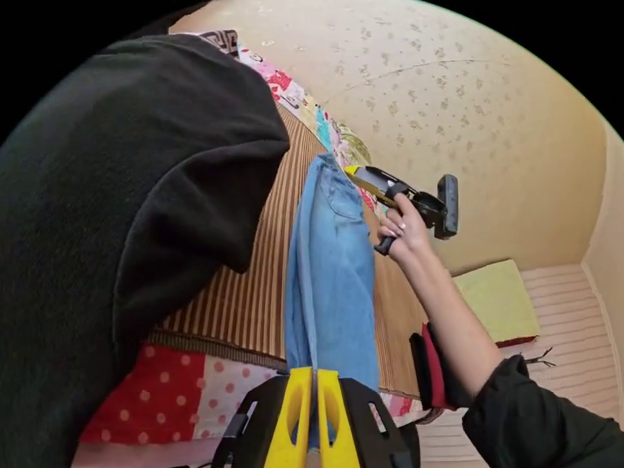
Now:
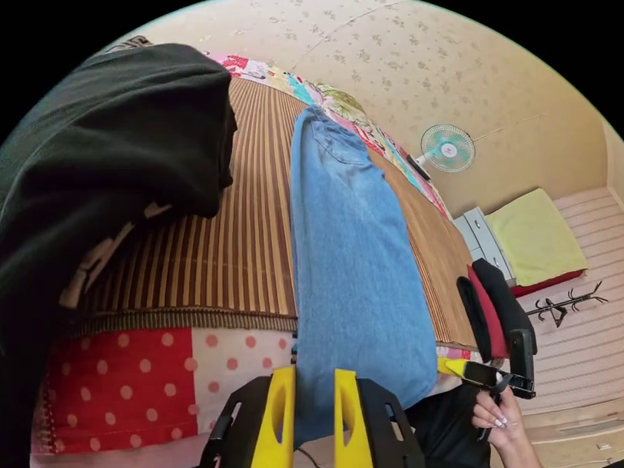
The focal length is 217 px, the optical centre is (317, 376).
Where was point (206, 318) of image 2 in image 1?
[217, 348]
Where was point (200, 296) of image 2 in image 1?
[215, 329]
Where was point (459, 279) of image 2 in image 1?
[413, 335]
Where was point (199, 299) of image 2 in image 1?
[214, 332]
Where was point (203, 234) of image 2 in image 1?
[223, 276]
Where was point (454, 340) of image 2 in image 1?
[398, 388]
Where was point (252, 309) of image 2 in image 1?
[250, 347]
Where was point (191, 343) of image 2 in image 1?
[203, 367]
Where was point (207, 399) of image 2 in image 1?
[206, 412]
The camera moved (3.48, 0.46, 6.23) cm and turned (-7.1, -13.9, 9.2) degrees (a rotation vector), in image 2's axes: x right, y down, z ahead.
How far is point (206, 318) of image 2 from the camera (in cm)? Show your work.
Match in image 1: (217, 348)
Lens distortion: too large to triangulate
Depth by eye ≈ 15.6 cm
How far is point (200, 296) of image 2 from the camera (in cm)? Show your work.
Match in image 1: (215, 329)
Lens distortion: too large to triangulate
Depth by eye ≈ 15.4 cm
